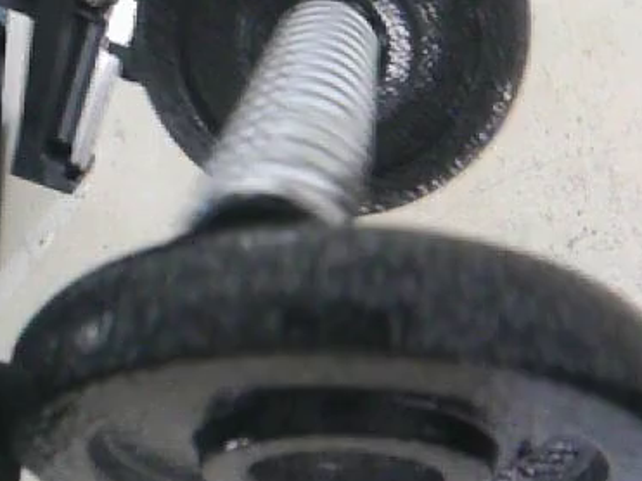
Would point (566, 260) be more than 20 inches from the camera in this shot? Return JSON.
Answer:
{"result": false}
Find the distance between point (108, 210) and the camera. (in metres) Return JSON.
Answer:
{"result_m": 0.43}
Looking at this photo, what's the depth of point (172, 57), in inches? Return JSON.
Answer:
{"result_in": 7}
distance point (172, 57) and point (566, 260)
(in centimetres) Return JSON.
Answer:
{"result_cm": 17}
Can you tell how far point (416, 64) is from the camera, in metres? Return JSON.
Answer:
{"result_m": 0.17}
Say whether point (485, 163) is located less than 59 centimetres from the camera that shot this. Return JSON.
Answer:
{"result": true}
